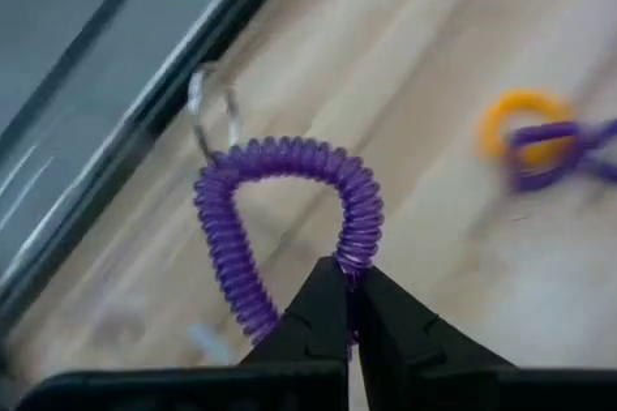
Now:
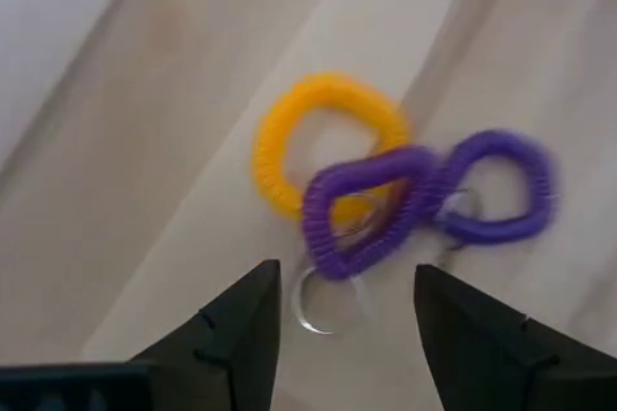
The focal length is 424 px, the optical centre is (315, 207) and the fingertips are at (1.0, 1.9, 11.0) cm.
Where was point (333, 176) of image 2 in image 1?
[522, 131]
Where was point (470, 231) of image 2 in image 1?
[614, 172]
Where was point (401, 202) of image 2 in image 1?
[568, 153]
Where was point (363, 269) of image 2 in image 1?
[541, 187]
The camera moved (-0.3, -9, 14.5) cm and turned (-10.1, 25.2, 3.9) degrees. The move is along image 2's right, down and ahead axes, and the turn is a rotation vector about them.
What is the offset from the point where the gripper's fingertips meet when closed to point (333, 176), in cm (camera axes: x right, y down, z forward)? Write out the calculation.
In image 1: (522, 131)
Lens distortion: small
Without the rotation = (522, 131) rotated by (10.1, -25.2, -3.9) degrees = (318, 54)
Shift in y = 54 - 176 = -122 px
Pixels from centre = 54 - 207 = -153 px
Depth = (focal length * move down - pixels from centre * move ahead) / shift = (424 * (-9) - (-153) * 14.5) / (-122) = (-3816 - (-2218.5)) / (-122) = -1597.5 / (-122) = 13.1 cm
Right of the camera = (x - centre x) * depth / focal length = (333 - 315) * 13.1 / 424 = 0.6 cm
Down from the camera = (y - centre y) * depth / focal length = (176 - 207) * 13.1 / 424 = -1.0 cm
From the fingertips = (right, down, depth) - fingertips = (0.6, -1.0, 13.1) - (1.0, 1.9, 11.0) = (-0.4, -2.9, 2.1) cm
Between the fingers? no
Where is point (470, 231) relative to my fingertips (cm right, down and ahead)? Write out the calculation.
In image 1: (614, 172)
Lens distortion: small
Without the rotation = (614, 172) rotated by (10.1, -25.2, -3.9) degrees = (389, 95)
Shift in y = 95 - 231 = -136 px
Pixels from centre = 95 - 207 = -112 px
Depth = (focal length * move down - pixels from centre * move ahead) / shift = (424 * (-9) - (-112) * 14.5) / (-136) = (-3816 - (-1624)) / (-136) = -2192 / (-136) = 16.1 cm
Right of the camera = (x - centre x) * depth / focal length = (470 - 315) * 16.1 / 424 = 5.9 cm
Down from the camera = (y - centre y) * depth / focal length = (231 - 207) * 16.1 / 424 = 0.9 cm
From the fingertips = (right, down, depth) - fingertips = (5.9, 0.9, 16.1) - (1.0, 1.9, 11.0) = (4.9, -1.0, 5.1) cm
Between the fingers? no
